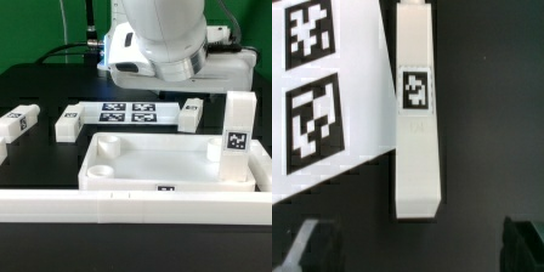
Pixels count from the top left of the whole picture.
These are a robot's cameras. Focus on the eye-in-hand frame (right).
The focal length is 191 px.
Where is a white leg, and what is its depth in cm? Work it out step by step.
Location: (415, 116)
Opposite edges: (398, 109), (435, 109)
Apparent size = 435 - 398 = 37 px
Real size ~ 2.8 cm
Depth = focal length * real size / apparent size = 191 * 2.8 / 37 = 14.5 cm
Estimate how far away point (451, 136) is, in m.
0.173
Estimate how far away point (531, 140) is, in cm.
17.4
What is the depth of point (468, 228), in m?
0.153
